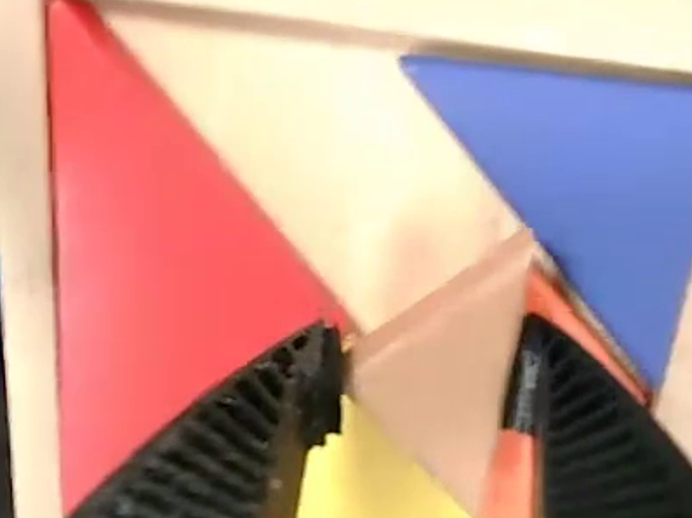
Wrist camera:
**Question:** what depth is the pale tan triangle at (449, 378) at
Roughly is fine. Don't use digits.
**Answer:** twelve centimetres

**Question:** how far is it the large red triangle at (143, 239) to the blue triangle at (586, 153)
Roughly is fine. Don't use digits.
**Answer:** seven centimetres

**Question:** Calculate the distance from point (259, 423) to the pale tan triangle at (449, 378). Roughly is fine. Don't use digits.
**Answer:** three centimetres

**Question:** Depth check: is point (153, 487) in front of point (685, 315) from the camera's point of view? Write 1 for yes and 0 for no.
**Answer:** 1

**Question:** Does the gap between the lens and point (47, 456) exceed 7 centimetres? Write 1 for yes and 0 for no.
**Answer:** 1

**Question:** Report the depth value at the large red triangle at (143, 239). Roughly is fine. Don't use digits.
**Answer:** thirteen centimetres

**Question:** Which sits further from the lens, point (259, 423) or point (150, 218)?
**Answer:** point (150, 218)

**Question:** Distance of the blue triangle at (586, 153) from the lens? Roughly is fine. Don't use digits.
**Answer:** eleven centimetres

